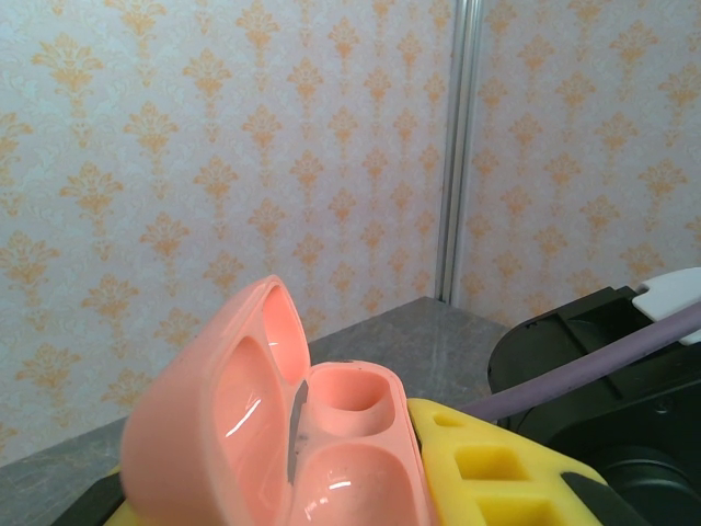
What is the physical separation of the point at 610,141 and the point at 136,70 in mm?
658

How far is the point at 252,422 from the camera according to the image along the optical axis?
71 millimetres

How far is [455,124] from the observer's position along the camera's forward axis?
0.81m

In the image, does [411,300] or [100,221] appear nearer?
[100,221]

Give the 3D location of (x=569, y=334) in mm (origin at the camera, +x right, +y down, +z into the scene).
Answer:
(90, 28, 171)

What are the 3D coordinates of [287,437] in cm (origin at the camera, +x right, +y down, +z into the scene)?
(-1.0, 2.9, 7.2)

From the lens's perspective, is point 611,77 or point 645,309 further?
point 611,77

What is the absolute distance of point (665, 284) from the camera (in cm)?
16.3

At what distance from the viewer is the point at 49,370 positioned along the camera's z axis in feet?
1.55

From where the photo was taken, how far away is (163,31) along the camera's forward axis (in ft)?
1.52

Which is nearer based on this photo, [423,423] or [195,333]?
[423,423]

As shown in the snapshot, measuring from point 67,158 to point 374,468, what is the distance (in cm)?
48.9

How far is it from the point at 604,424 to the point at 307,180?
55.7 centimetres

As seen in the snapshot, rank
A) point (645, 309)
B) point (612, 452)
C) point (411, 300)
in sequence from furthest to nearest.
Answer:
point (411, 300)
point (645, 309)
point (612, 452)

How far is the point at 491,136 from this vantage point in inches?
31.15

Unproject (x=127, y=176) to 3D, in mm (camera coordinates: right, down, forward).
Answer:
(-243, -97, 478)

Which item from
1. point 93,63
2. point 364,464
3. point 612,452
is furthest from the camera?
point 93,63

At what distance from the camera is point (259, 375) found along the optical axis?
7.5cm

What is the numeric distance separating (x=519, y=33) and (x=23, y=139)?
2.378 feet

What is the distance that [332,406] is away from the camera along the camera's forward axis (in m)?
0.09

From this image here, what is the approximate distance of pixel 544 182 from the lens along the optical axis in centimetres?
73.8

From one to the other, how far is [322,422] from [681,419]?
111mm

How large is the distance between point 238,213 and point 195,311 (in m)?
0.14
